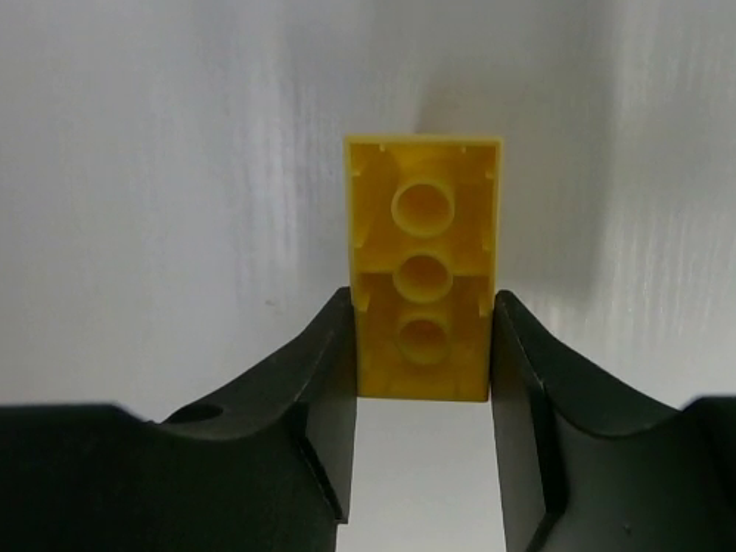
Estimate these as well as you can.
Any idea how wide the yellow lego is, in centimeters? About 3.0 cm
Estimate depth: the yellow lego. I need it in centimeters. About 11.8 cm
